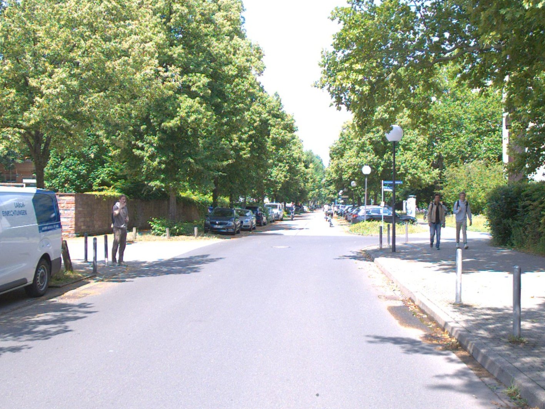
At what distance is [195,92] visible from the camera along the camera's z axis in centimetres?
2931

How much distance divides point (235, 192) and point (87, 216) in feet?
47.0

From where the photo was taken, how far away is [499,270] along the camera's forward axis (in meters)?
13.6

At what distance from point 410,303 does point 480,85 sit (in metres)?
9.14

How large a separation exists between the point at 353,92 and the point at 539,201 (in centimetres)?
761

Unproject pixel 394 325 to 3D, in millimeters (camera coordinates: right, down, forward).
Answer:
(1649, 1564, 8373)

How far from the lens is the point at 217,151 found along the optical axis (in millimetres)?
37736

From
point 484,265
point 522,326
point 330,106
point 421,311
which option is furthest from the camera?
point 330,106

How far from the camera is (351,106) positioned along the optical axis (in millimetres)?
16247

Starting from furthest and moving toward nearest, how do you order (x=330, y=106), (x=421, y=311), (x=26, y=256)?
(x=330, y=106) → (x=26, y=256) → (x=421, y=311)

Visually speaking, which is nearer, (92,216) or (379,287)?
(379,287)

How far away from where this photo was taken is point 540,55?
1346cm

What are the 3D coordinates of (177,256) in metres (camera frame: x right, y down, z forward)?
(-3.00, 1.57, 19.66)

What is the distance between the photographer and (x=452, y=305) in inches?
361

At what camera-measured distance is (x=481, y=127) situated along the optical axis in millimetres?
69810

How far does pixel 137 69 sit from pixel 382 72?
5.93 metres

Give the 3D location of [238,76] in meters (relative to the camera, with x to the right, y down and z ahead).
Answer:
(-1.72, -6.22, 31.83)

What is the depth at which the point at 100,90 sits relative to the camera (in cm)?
1459

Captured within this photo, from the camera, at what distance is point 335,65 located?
636 inches

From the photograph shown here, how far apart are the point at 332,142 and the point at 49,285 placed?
40.6m

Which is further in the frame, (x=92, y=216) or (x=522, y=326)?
(x=92, y=216)

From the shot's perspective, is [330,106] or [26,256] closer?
[26,256]

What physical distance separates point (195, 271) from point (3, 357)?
8.48 m
